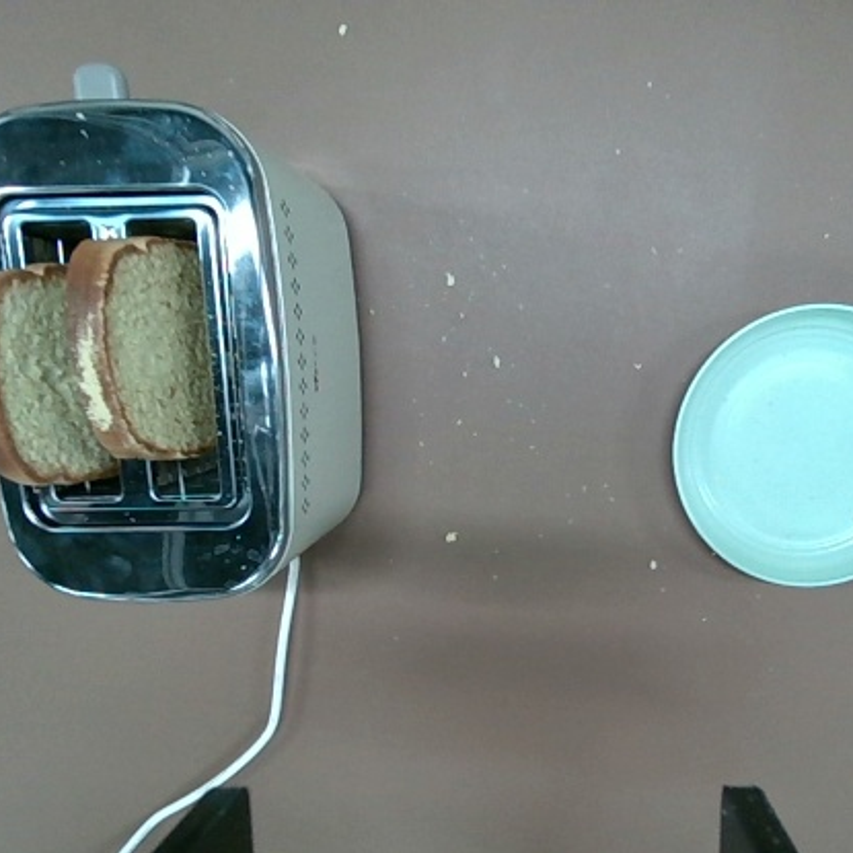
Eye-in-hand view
For horizontal centring in the image, the bread slice at pixel (31, 432) has to move to the right.
On the horizontal axis of the image, the toaster at pixel (105, 165) is positioned relative to the gripper on the left.
The toaster at pixel (105, 165) is the target; the vertical direction the bread slice at pixel (31, 432) needs to travel in the image is up.
